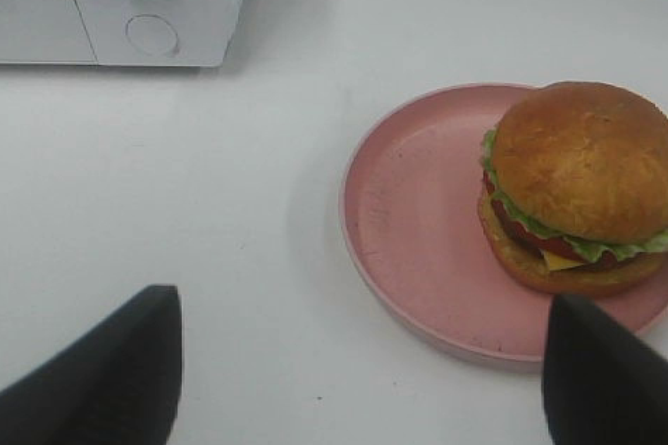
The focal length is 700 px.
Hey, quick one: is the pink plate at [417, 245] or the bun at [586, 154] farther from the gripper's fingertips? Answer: pink plate
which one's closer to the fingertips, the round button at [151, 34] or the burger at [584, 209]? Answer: burger
